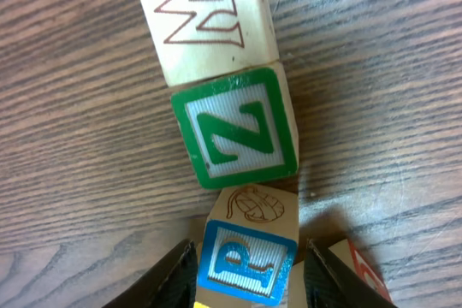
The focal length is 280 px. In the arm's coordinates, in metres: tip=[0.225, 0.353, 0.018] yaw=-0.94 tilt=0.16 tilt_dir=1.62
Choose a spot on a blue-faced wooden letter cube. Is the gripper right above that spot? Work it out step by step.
Blue-faced wooden letter cube: at (247, 264)
Going straight down, the gripper lands at: (248, 254)
Error right in the image ≈ 0.000 m
Error up in the image ≈ -0.001 m
Image right, in the arm's axes = (cos(yaw), sin(yaw)) = (cos(-0.94), sin(-0.94)) = (0.590, -0.808)
Image up, in the arm's axes = (-sin(yaw), cos(yaw)) = (0.808, 0.590)
Move = error right × image right + error up × image up = 0.000 × (0.590, -0.808) + (-0.001) × (0.808, 0.590) = (-0.001, -0.001) m
New position = tip + move = (0.225, 0.353) + (-0.001, -0.001) = (0.224, 0.352) m
Distance to move = √((-0.001)² + (-0.001)²) = 0.001 m
Lined up (within 0.02 m)? 0.001 < 0.02, so yes
